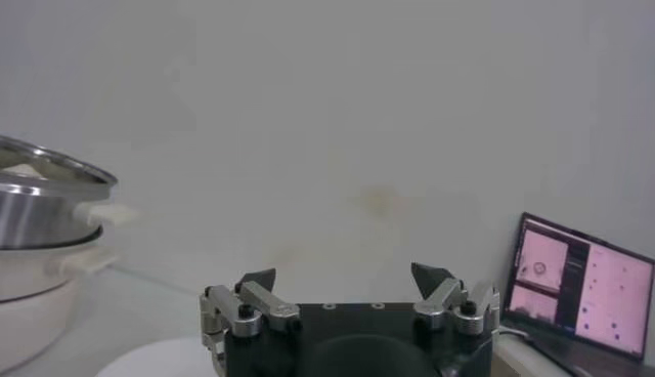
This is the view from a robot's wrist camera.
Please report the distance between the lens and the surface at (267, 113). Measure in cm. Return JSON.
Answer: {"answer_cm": 70.2}
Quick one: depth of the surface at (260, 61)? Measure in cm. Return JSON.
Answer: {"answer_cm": 69.8}
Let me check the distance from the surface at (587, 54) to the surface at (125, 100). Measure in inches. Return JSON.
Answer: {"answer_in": 39.9}
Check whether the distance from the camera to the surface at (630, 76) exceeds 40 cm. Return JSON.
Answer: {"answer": true}
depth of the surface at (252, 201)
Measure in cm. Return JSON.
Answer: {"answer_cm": 70.8}
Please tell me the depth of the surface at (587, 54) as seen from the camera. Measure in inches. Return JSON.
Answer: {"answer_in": 29.5}
